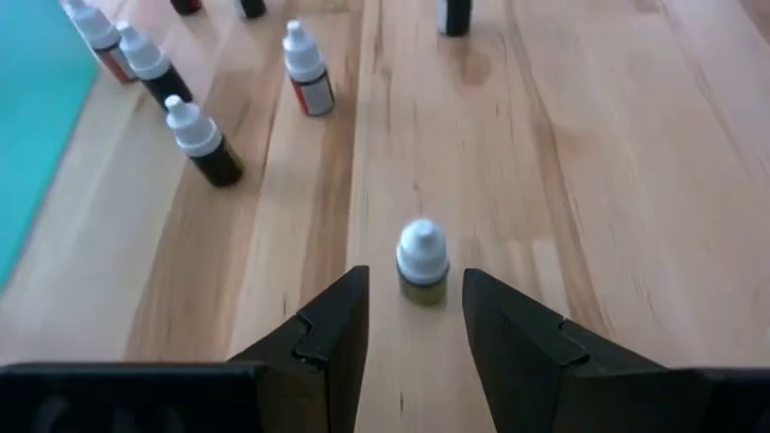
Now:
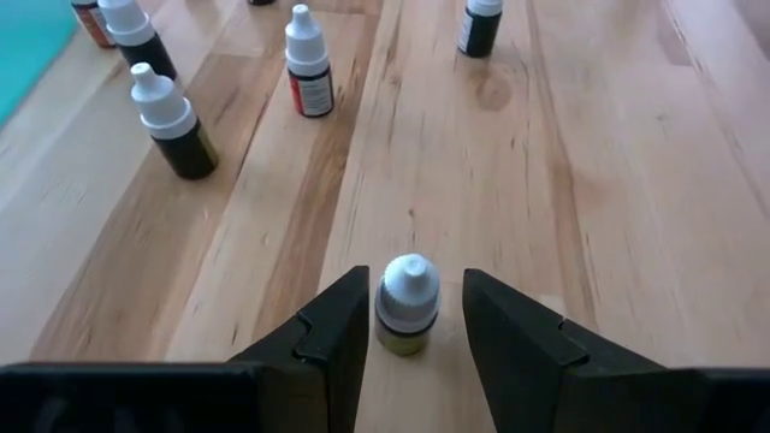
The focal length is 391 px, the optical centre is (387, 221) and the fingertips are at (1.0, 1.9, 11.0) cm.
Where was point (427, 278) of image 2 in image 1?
[436, 235]
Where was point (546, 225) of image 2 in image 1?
[534, 180]
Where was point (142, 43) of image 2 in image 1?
[161, 75]
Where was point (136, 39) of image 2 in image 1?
[156, 72]
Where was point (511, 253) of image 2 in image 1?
[506, 207]
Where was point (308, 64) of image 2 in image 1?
[307, 71]
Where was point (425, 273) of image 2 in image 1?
[433, 232]
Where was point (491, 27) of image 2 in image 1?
[465, 4]
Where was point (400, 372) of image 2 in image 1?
[421, 321]
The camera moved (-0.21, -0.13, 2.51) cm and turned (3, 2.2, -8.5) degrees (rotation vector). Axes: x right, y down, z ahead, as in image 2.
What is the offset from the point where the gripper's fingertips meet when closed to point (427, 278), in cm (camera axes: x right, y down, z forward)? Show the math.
Same point in image 1: (436, 235)
Lens distortion: small
With the camera's turn undone = (436, 235) rotated by (-3, -2.2, 8.5) degrees = (417, 261)
Parallax in y = 261 − 278 = -17 px
Pixels from centre = 261 − 221 = 40 px
Depth = (focal length × move down − pixels from centre × move ahead) ÷ parallax = (391 × (-0.13) − 40 × 2.51) ÷ (-17) = (-50.83 − 100.4) ÷ (-17) = -151.23 ÷ (-17) = 8.9 cm
Right of the camera = (x − centre x) × depth ÷ focal length = (427 − 387) × 8.9 ÷ 391 = 0.9 cm
Down from the camera = (y − centre y) × depth ÷ focal length = (278 − 221) × 8.9 ÷ 391 = 1.3 cm
Offset = (right, down, depth) − fingertips = (0.9, 1.3, 8.9) − (1.0, 1.9, 11.0) = (-0.1, -0.6, -2.1) cm
Is that point where the fingertips would close? maybe
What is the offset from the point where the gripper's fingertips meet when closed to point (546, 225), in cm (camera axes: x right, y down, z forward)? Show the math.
Same point in image 1: (534, 180)
Lens distortion: small
With the camera's turn undone = (534, 180) rotated by (-3, -2.2, 8.5) degrees = (520, 222)
Parallax in x = 520 − 546 = -26 px
Pixels from centre = 520 − 387 = 133 px
Depth = (focal length × move right − pixels from centre × move ahead) ÷ parallax = (391 × (-0.21) − 133 × 2.51) ÷ (-26) = (-82.11 − 333.83) ÷ (-26) = -415.94 ÷ (-26) = 16.0 cm
Right of the camera = (x − centre x) × depth ÷ focal length = (546 − 387) × 16.0 ÷ 391 = 6.5 cm
Down from the camera = (y − centre y) × depth ÷ focal length = (225 − 221) × 16.0 ÷ 391 = 0.2 cm
Offset = (right, down, depth) − fingertips = (6.5, 0.2, 16.0) − (1.0, 1.9, 11.0) = (5.5, -1.7, 5.0) cm
Is that point where the fingertips would close? no
